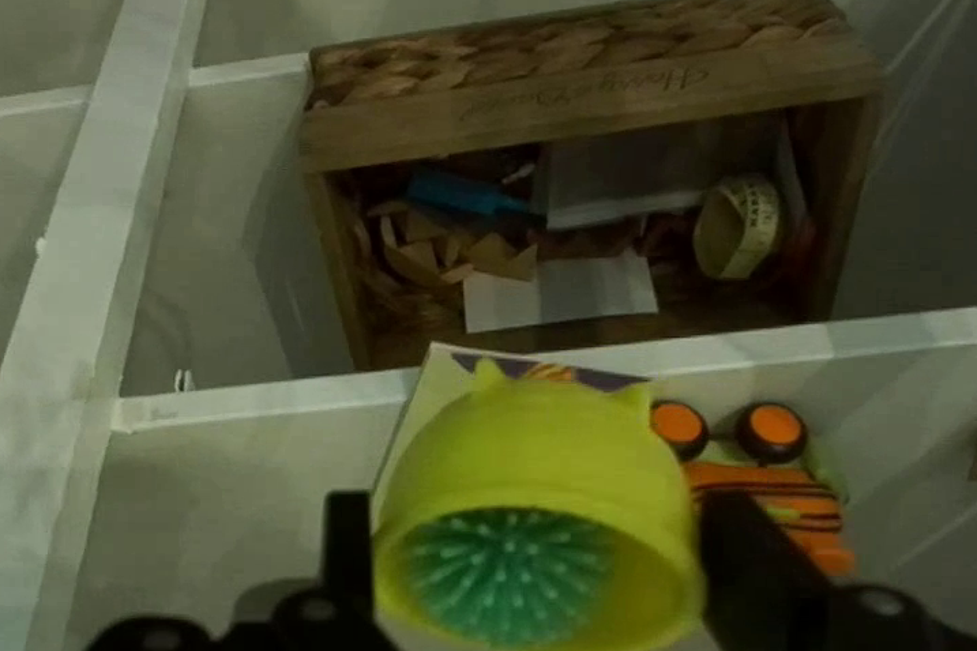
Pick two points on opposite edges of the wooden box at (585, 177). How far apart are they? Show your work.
Actual size ≈ 29.6 cm
Opposite edges: (313, 211), (872, 142)
Apparent size = √((872 − 313)² + (211 − 142)²) = 563 px
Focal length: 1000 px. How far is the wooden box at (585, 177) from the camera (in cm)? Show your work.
Distance from the camera = focal length × actual size / apparent size = 1000 × 29.6 / 563 = 52.6 cm
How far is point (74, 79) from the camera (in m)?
0.963
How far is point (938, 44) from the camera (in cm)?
58.6
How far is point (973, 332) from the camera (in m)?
0.396
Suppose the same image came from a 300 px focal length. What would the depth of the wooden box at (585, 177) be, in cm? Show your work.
Distance from the camera = focal length × actual size / apparent size = 300 × 29.6 / 563 = 15.8 cm
